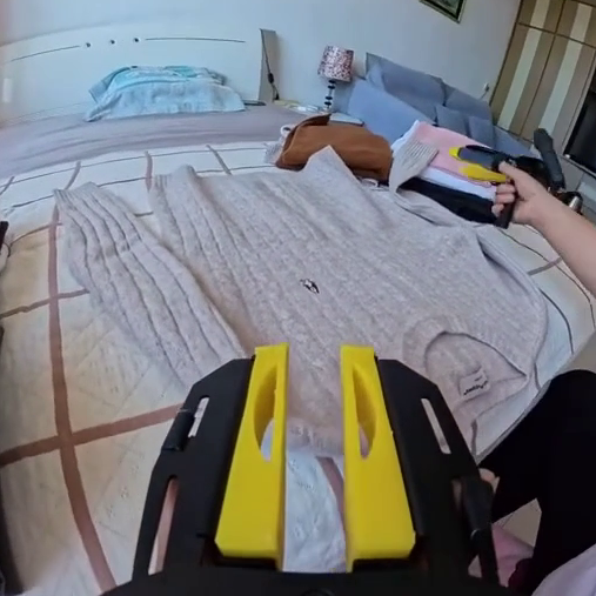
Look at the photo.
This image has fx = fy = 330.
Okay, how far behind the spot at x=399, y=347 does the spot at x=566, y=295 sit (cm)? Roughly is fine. 17
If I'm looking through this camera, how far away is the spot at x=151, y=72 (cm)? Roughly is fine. 149
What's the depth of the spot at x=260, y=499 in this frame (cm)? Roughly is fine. 6
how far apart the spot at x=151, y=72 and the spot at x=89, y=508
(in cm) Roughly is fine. 202
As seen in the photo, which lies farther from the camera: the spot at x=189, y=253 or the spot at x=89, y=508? spot at x=189, y=253
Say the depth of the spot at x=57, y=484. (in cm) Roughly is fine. 19
